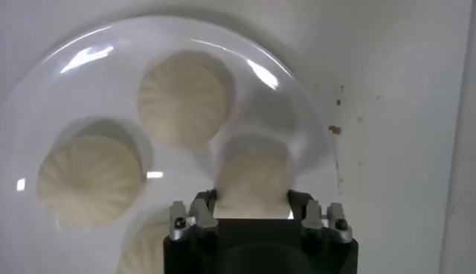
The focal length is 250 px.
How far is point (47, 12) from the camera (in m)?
0.223
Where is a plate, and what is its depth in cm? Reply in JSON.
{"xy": [73, 98], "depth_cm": 21.6}
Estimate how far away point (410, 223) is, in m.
0.281
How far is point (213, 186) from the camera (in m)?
0.247
